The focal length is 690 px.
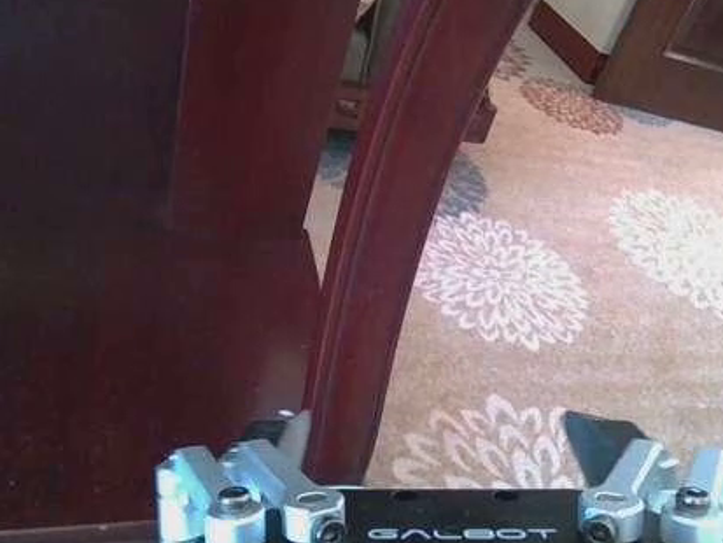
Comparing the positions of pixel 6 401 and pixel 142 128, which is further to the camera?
pixel 142 128

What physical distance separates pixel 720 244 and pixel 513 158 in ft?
1.515

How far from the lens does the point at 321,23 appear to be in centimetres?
78.4

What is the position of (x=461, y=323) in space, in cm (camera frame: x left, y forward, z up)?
(-14.8, 100.3, -7.6)

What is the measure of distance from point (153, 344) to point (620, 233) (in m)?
0.906

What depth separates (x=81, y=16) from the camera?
732mm

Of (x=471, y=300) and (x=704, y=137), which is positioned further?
(x=704, y=137)

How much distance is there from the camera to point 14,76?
0.758 meters

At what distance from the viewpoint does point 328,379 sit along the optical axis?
24.63 inches

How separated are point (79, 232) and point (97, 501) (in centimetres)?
35.5

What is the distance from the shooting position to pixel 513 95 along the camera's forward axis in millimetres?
1665

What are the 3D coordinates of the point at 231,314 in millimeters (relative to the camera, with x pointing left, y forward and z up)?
(153, 830, -51)

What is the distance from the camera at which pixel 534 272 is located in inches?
44.60

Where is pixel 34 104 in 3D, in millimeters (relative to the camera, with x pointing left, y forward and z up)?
(362, 781, 186)

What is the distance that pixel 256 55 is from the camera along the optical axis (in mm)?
789

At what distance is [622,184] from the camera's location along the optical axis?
144.2 cm

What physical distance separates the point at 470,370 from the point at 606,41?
1.253 meters

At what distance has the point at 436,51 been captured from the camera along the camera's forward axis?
0.442 meters

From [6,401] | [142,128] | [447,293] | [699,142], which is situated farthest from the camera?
[699,142]

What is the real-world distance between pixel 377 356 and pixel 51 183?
19.11 inches

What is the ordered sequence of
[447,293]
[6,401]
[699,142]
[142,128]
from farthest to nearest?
1. [699,142]
2. [447,293]
3. [142,128]
4. [6,401]

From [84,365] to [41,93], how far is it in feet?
1.000

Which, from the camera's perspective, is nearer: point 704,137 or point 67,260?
point 67,260
